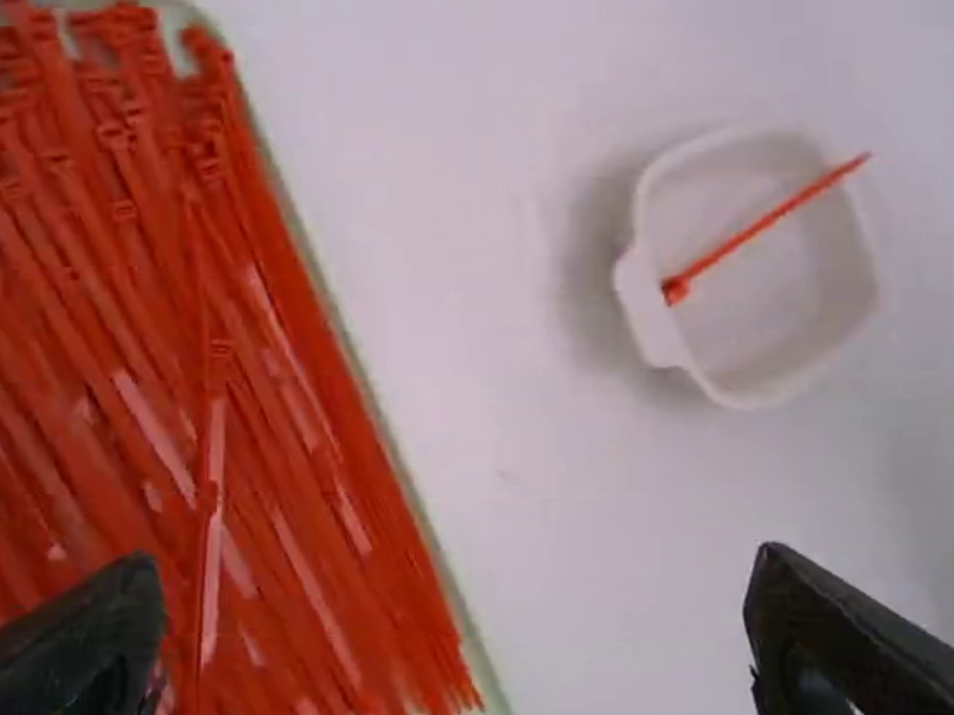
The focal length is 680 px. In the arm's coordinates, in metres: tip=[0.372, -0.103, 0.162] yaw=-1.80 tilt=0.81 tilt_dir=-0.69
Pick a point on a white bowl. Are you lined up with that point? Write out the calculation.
White bowl: pixel (772, 313)
Where the gripper would land, going straight down: (251, 538)
Gap right in the image ≈ 0.310 m
Gap up in the image ≈ 0.128 m
Image right, in the arm's axes = (cos(yaw), sin(yaw)) = (cos(-1.80), sin(-1.80)) = (-0.227, -0.974)
Image up, in the arm's axes = (-sin(yaw), cos(yaw)) = (0.974, -0.227)
Move = gap right · image right + gap up · image up = 0.310 · (-0.227, -0.974) + 0.128 · (0.974, -0.227) = (0.054, -0.331) m
New position = tip + move = (0.372, -0.103) + (0.054, -0.331) = (0.426, -0.434) m
Length of the move = √(0.054² + (-0.331)²) = 0.335 m
Lined up (within 0.02 m)? 0.335 ≥ 0.02, so no
